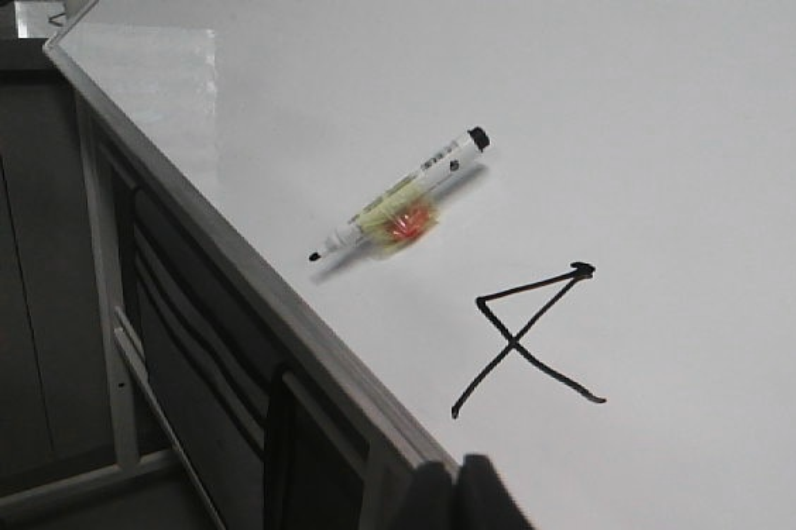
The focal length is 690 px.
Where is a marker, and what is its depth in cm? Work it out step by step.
Pixel: (400, 214)
Opposite edges: (391, 188), (423, 231)
Size in the image = sqrt((423 - 391)^2 + (231 - 188)^2) = 54 px
True size: about 3.2 cm
Distance = focal length * true size / size in the image = 690 * 3.2 / 54 = 40.9 cm
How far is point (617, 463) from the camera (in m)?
0.306
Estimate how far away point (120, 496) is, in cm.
130.9
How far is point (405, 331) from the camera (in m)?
0.389
